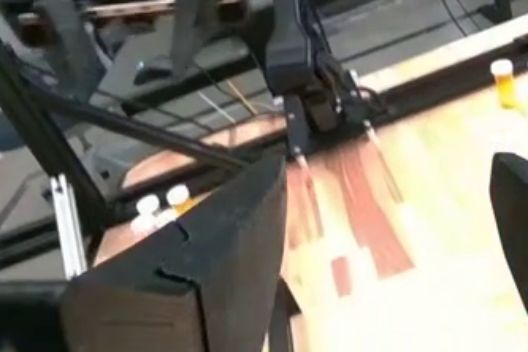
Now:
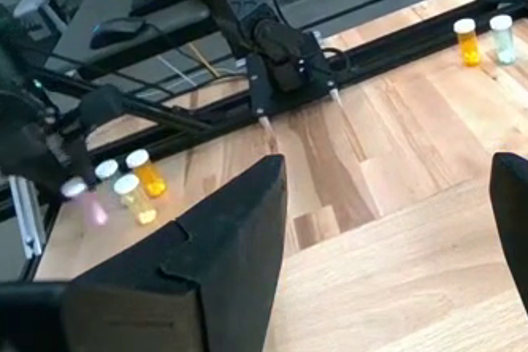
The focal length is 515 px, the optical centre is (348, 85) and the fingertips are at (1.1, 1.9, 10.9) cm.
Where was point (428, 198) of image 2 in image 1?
[469, 248]
